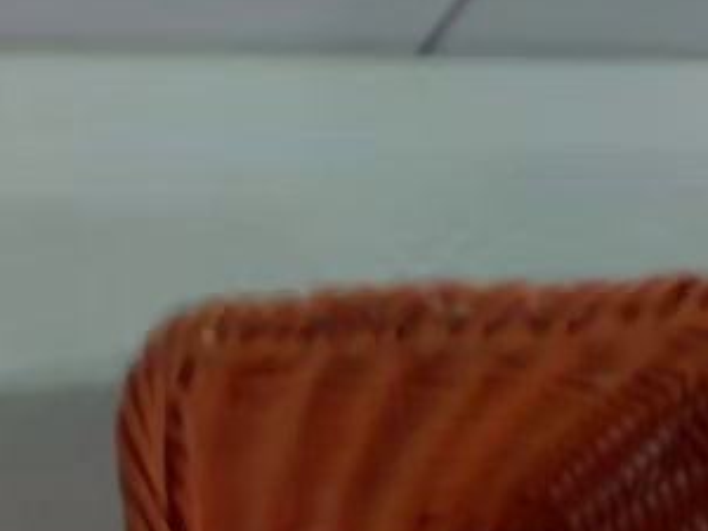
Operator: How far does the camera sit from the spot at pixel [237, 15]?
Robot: 0.490 metres.
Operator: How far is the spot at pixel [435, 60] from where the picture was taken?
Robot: 0.556 metres.
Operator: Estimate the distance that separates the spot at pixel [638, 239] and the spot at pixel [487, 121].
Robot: 0.072 metres.
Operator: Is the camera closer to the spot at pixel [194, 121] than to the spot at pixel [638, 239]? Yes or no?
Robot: Yes.
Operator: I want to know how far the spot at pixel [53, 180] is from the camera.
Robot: 0.432 metres.
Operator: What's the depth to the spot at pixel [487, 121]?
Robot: 0.548 metres.
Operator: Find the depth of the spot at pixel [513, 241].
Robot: 0.517 metres.
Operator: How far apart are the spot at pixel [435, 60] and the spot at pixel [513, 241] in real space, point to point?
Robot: 0.084 metres.
